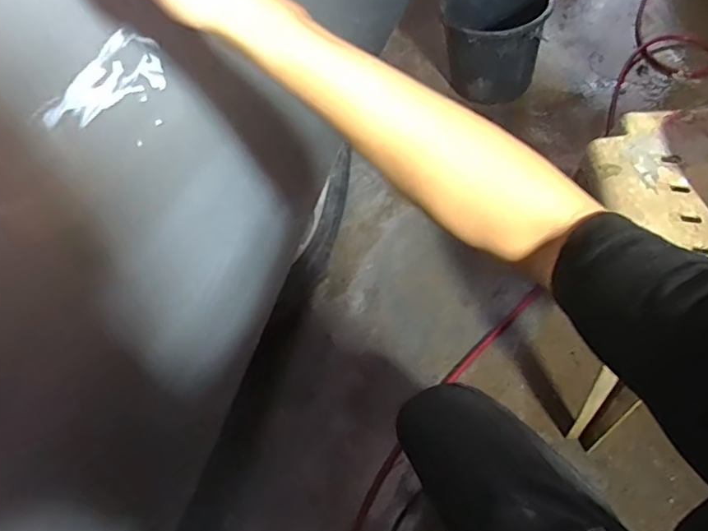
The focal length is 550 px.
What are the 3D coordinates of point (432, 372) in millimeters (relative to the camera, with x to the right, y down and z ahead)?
(153, 207, 1050)

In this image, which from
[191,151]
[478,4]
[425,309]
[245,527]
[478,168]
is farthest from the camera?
[478,4]

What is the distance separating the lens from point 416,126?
13.71 inches

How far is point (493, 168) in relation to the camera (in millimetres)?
352

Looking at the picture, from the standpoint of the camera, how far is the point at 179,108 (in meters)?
0.482

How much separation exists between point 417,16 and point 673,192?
57.62 inches

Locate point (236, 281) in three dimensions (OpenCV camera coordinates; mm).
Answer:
(-126, 18, 615)

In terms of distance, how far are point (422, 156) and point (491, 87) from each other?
3.749 ft

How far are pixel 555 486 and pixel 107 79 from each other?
583 millimetres

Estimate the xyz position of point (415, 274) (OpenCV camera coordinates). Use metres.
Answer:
(0.124, 0.018, 1.081)

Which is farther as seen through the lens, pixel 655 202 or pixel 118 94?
pixel 655 202

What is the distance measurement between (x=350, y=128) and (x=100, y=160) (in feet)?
0.643

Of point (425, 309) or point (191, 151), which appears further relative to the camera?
point (425, 309)

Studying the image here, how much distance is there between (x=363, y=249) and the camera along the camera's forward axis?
1.228 meters

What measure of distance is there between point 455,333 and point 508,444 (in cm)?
39.1

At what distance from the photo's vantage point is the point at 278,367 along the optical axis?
103.8 centimetres

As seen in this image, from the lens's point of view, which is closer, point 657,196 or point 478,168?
point 478,168

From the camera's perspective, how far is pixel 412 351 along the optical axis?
1080 mm

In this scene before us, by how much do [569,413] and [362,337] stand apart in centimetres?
41.8

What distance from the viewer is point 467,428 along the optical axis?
26.26 inches

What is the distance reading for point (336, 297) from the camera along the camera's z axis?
47.08 inches

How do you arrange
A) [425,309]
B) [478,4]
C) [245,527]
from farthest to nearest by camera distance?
1. [478,4]
2. [425,309]
3. [245,527]

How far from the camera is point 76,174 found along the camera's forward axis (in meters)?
0.404
